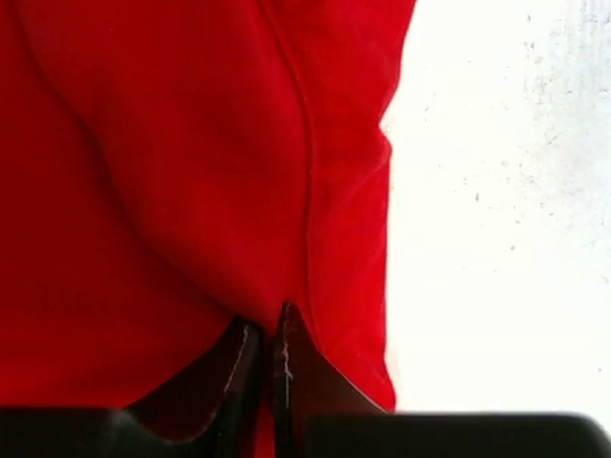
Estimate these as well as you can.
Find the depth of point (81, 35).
About 12.0 cm.
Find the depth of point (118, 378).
About 16.4 cm.
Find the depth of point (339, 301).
About 16.8 cm.
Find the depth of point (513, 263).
About 20.4 cm.
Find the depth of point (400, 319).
About 20.4 cm.
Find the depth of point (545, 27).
About 16.2 cm.
